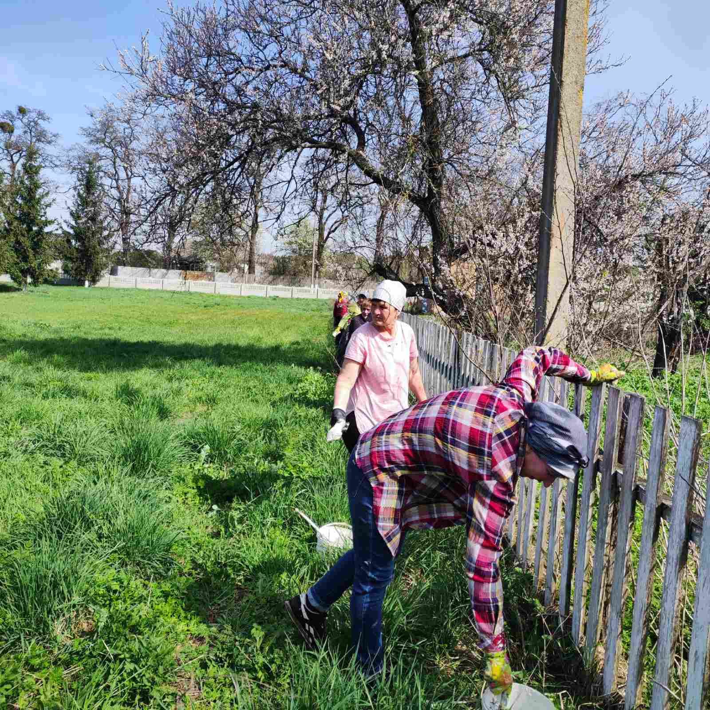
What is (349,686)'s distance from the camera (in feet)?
6.91

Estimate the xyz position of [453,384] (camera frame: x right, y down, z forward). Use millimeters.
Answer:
(880, 264, 5301)

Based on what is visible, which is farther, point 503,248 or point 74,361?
point 74,361

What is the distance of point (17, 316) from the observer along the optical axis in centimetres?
1825

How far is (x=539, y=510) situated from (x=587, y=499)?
25.2 inches

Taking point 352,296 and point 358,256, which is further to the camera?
point 352,296

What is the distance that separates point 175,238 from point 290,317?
13407mm

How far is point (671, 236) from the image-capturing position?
4.95m

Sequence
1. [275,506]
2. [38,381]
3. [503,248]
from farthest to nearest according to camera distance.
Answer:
[38,381], [503,248], [275,506]

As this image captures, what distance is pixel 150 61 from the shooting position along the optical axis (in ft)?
29.6

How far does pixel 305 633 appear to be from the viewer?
2.54 metres

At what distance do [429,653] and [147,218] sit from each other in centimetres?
907

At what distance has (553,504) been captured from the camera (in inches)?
113

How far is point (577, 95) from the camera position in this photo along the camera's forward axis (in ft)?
13.9

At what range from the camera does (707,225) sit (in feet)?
22.1

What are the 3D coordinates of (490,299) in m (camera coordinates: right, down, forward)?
(1.22, -0.50, 5.34)

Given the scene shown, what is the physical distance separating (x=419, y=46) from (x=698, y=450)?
764cm

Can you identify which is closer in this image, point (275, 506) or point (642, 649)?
point (642, 649)

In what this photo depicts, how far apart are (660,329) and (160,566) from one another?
9.83ft

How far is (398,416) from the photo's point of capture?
2207 mm

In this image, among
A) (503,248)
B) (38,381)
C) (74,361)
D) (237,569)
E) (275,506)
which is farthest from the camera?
(74,361)

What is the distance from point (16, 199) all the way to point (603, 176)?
39259 mm

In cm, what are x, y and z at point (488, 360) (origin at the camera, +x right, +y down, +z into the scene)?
(91, 4, 404)
